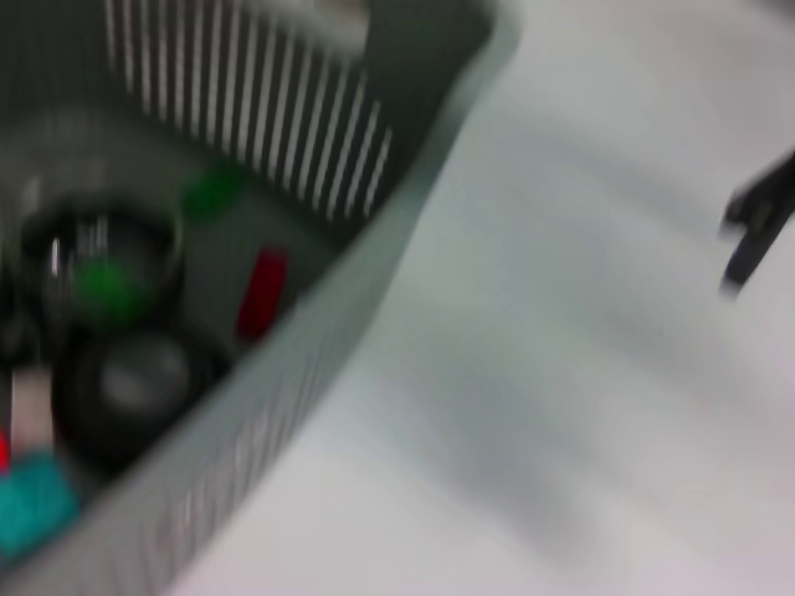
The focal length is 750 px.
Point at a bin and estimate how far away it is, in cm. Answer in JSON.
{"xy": [131, 96], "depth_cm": 42.5}
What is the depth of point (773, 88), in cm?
61.5
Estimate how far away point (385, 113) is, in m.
0.34
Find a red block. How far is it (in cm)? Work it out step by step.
Pixel: (261, 303)
Edge pixels: (248, 338), (278, 252)
Span in pixels = sqrt((278 - 248)^2 + (338 - 252)^2) = 91 px
True span ≈ 4.5 cm
Distance from the camera = focal length * true span / span in pixels = 750 * 4.5 / 91 = 37.1 cm
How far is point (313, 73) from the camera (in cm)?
35.6
